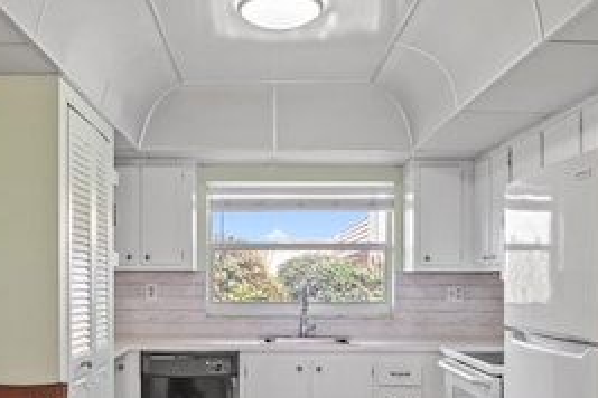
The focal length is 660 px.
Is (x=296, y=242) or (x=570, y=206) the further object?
(x=296, y=242)

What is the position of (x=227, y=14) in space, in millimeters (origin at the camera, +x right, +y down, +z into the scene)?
(-327, -797, 3047)

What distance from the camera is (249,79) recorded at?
12.9 ft

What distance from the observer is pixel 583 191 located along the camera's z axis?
202 cm

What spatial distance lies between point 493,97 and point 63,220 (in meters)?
1.94

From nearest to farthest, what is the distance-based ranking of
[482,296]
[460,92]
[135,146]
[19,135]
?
[19,135] < [460,92] < [135,146] < [482,296]

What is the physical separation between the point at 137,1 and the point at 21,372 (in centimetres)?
159

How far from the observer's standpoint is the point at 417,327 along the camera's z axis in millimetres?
4718

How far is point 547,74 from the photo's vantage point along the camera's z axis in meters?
2.72

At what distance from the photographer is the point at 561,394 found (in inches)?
80.1

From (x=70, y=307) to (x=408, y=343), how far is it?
2467 millimetres

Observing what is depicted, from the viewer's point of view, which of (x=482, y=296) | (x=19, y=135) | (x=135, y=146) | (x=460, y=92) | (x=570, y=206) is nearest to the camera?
(x=570, y=206)

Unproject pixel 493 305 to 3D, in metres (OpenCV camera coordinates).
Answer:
(1.40, 0.79, 4.76)

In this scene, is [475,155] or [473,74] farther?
[475,155]

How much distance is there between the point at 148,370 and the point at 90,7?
7.58 feet

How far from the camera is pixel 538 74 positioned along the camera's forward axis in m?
2.72

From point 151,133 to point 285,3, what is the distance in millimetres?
1625

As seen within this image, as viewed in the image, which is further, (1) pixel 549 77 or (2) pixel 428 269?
(2) pixel 428 269

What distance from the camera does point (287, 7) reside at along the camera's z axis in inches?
111

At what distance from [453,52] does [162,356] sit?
246cm

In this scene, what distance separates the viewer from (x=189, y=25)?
316 cm

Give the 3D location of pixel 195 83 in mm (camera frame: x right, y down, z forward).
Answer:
(-622, -662, 4016)

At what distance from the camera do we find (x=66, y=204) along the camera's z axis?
2654 millimetres
